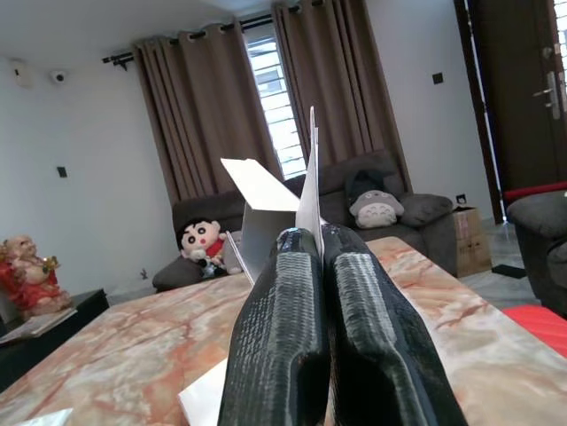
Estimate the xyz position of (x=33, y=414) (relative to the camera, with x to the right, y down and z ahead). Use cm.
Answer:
(-40.0, 32.2, 57.4)

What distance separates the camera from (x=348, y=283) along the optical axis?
0.066 meters

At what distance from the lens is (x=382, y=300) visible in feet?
0.205

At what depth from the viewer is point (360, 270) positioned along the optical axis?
0.228 feet

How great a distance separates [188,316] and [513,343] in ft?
2.084

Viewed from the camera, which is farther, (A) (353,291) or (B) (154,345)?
(B) (154,345)

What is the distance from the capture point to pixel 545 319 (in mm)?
938

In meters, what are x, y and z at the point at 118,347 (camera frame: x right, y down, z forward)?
(-0.346, 0.282, 0.748)

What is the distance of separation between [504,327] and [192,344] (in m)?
0.510

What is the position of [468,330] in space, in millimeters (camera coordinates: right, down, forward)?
(251, 161, 484)

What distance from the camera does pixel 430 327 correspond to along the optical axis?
51.4 cm

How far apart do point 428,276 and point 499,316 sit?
19.2 cm

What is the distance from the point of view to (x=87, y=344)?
81.3 cm

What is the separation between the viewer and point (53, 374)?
0.701 metres

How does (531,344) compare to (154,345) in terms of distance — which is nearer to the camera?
(531,344)

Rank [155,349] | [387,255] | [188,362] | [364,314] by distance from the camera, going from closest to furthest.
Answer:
[364,314], [188,362], [155,349], [387,255]

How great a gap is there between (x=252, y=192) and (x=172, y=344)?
63.0 centimetres

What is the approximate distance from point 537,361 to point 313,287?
458 millimetres

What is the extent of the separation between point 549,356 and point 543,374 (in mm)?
35

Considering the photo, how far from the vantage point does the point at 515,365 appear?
1.312ft

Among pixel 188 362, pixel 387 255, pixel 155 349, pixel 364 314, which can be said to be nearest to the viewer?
pixel 364 314

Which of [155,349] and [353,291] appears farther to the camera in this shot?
[155,349]

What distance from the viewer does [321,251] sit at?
3.26 inches
